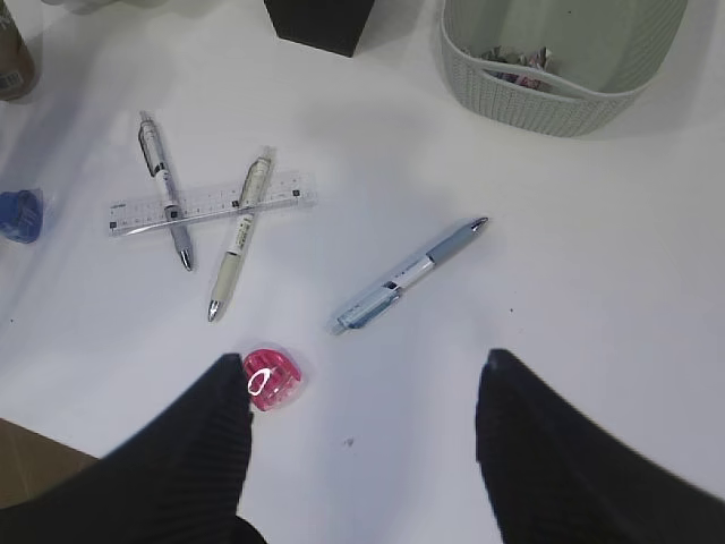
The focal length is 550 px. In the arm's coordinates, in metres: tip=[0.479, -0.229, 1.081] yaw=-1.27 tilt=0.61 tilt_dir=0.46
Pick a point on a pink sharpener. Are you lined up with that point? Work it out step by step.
Pink sharpener: pixel (273, 374)
Going straight down, the gripper lands at: (397, 351)
Error right in the picture ≈ -0.088 m
Error up in the picture ≈ -0.015 m
Picture right, in the arm's axes = (cos(yaw), sin(yaw)) = (cos(-1.27), sin(-1.27)) = (0.296, -0.955)
Picture up, in the arm's axes = (-sin(yaw), cos(yaw)) = (0.955, 0.296)
Move = error right × picture right + error up × picture up = -0.088 × (0.296, -0.955) + (-0.015) × (0.955, 0.296) = (-0.040, 0.080) m
Goal = tip + move = (0.479, -0.229) + (-0.040, 0.080) = (0.439, -0.149) m
Length of the move = √((-0.040)² + 0.080²) = 0.089 m
Lined up (within 0.02 m)? 0.089 ≥ 0.02, so no
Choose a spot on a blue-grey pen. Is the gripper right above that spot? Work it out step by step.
Blue-grey pen: pixel (370, 305)
Going straight down, the gripper lands at: (397, 351)
Error right in the picture ≈ -0.019 m
Error up in the picture ≈ 0.034 m
Picture right, in the arm's axes = (cos(yaw), sin(yaw)) = (cos(-1.27), sin(-1.27)) = (0.296, -0.955)
Picture up, in the arm's axes = (-sin(yaw), cos(yaw)) = (0.955, 0.296)
Move = error right × picture right + error up × picture up = -0.019 × (0.296, -0.955) + 0.034 × (0.955, 0.296) = (0.027, 0.028) m
Goal = tip + move = (0.479, -0.229) + (0.027, 0.028) = (0.506, -0.201) m
Length of the move = √(0.027² + 0.028²) = 0.039 m
Lined up (within 0.02 m)? 0.039 ≥ 0.02, so no
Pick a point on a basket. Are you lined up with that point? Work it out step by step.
Basket: pixel (607, 44)
Going straight down, the gripper lands at: (397, 351)
Error right in the picture ≈ 0.176 m
Error up in the picture ≈ 0.245 m
Picture right, in the arm's axes = (cos(yaw), sin(yaw)) = (cos(-1.27), sin(-1.27)) = (0.296, -0.955)
Picture up, in the arm's axes = (-sin(yaw), cos(yaw)) = (0.955, 0.296)
Move = error right × picture right + error up × picture up = 0.176 × (0.296, -0.955) + 0.245 × (0.955, 0.296) = (0.286, -0.096) m
Goal = tip + move = (0.479, -0.229) + (0.286, -0.096) = (0.765, -0.325) m
Length of the move = √(0.286² + (-0.096)²) = 0.302 m
Lined up (within 0.02 m)? 0.302 ≥ 0.02, so no
